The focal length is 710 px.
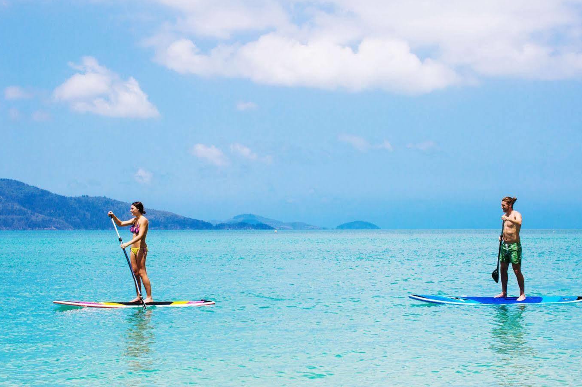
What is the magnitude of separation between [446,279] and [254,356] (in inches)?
1006

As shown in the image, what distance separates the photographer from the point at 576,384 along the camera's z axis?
11061 mm

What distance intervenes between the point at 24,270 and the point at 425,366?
42050 millimetres

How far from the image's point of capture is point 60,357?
14282 millimetres

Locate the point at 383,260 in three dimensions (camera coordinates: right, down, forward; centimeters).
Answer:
(829, 604, 6290)

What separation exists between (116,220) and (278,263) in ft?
137

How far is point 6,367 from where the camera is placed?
1334 centimetres

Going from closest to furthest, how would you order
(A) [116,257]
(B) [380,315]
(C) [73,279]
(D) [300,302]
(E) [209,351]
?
1. (E) [209,351]
2. (B) [380,315]
3. (D) [300,302]
4. (C) [73,279]
5. (A) [116,257]

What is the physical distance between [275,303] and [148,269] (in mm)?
28882

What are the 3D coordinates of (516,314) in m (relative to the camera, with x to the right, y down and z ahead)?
(6.49, 3.49, 20.11)

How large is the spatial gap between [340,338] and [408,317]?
170 inches

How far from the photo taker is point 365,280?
37.6 metres

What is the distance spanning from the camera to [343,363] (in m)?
13.4

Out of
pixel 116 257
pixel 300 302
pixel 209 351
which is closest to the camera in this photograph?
pixel 209 351

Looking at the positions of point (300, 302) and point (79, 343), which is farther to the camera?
point (300, 302)

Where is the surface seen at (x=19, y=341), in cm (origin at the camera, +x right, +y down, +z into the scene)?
(-637, 348, 1672)

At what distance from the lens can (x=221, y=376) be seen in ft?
40.2

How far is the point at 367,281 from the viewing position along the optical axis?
36.9 metres

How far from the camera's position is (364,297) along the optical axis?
1070 inches

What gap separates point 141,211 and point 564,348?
457 inches

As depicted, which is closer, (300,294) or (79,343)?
(79,343)

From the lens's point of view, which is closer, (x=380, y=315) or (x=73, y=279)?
(x=380, y=315)

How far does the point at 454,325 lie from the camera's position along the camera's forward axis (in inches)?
718
